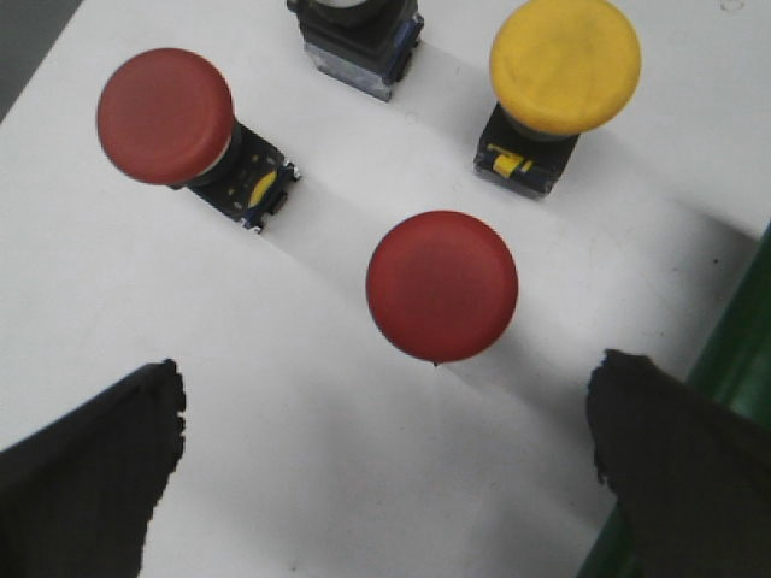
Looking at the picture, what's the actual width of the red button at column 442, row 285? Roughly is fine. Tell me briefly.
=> In reality, the red button at column 442, row 285 is 4 centimeters wide.
